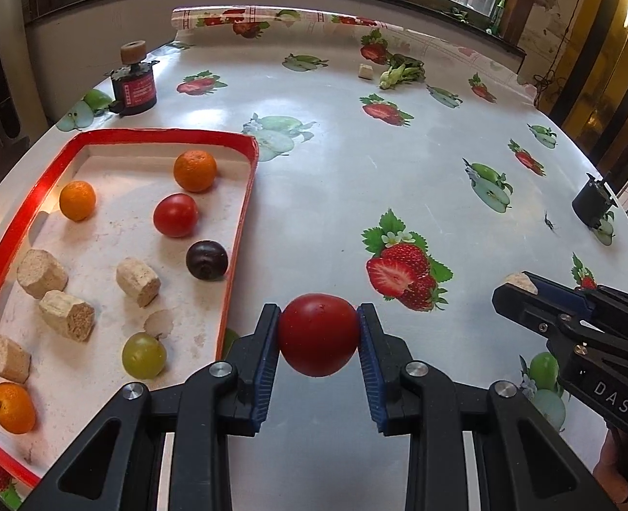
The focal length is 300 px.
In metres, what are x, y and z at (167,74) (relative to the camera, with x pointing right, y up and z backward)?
(-0.237, 0.285, -0.374)

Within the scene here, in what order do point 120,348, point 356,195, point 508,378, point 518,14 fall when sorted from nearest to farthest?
point 120,348, point 508,378, point 356,195, point 518,14

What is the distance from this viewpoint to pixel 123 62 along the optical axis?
0.810ft

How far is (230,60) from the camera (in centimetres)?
42.3

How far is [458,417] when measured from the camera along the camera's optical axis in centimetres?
5.6

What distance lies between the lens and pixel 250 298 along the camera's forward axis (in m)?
0.19

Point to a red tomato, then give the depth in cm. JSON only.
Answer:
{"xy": [318, 336], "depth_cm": 10.3}

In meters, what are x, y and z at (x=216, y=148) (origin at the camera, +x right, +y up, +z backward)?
(-0.090, 0.097, -0.252)

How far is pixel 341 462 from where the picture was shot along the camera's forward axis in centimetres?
14.2

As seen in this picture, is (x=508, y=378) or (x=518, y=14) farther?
(x=518, y=14)

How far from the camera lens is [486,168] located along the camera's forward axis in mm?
341

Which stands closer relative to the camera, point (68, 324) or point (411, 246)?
point (68, 324)

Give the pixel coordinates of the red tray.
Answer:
(238, 228)

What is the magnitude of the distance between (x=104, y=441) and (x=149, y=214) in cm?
20.2

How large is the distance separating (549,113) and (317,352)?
5.631ft

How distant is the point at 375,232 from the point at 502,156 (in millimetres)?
299

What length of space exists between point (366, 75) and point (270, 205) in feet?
1.14

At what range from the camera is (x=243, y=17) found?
0.40 metres

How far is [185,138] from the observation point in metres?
0.24
